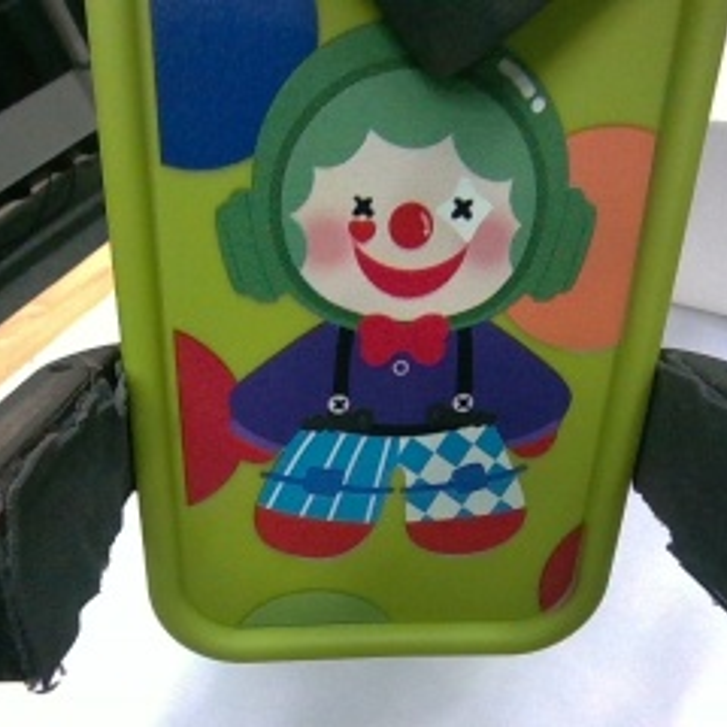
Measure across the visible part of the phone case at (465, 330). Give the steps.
True span ≈ 7.1 cm
Endpoints: (122, 330), (661, 330)
Span in pixels = 661 − 122 = 539 px
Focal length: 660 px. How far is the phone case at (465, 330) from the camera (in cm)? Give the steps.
Distance = focal length × true span / span in pixels = 660 × 7.1 / 539 = 8.7 cm
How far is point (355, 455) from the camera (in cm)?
9.3
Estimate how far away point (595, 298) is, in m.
0.086
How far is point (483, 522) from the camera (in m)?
0.098
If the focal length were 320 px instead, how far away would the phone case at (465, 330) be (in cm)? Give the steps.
Distance = focal length × true span / span in pixels = 320 × 7.1 / 539 = 4.2 cm
